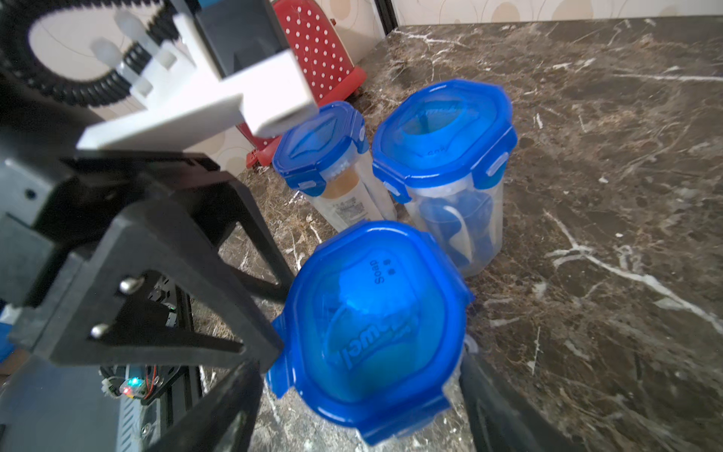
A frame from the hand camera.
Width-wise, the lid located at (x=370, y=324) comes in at 8.4 cm.
